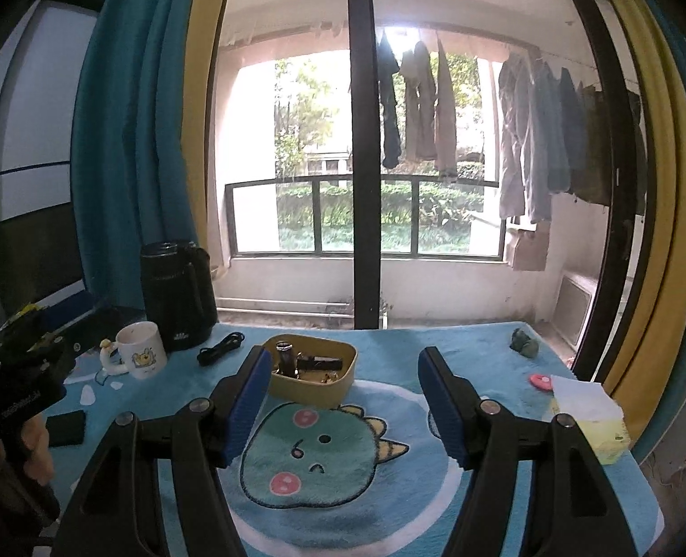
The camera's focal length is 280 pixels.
### Which of these is closer to the viewer: the point at [306, 495] or the point at [565, 342]? Reply in plain English.
Of the point at [306, 495] and the point at [565, 342], the one in front from the camera's view is the point at [306, 495].

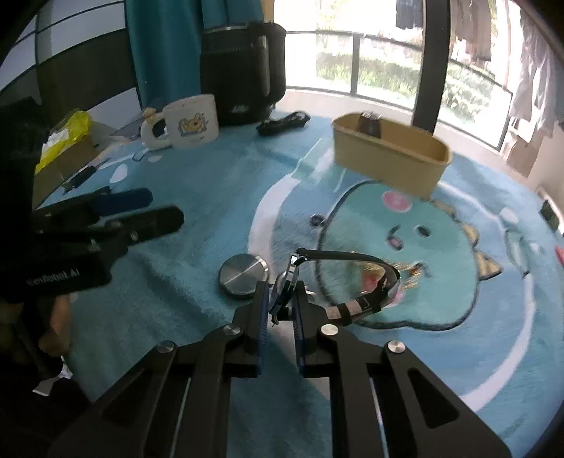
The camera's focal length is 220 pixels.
### Which of these is closer to the viewer: the point at [298, 340] or the point at [340, 226]? Reply in plain English.
Of the point at [298, 340] and the point at [340, 226], the one in front from the camera's view is the point at [298, 340].

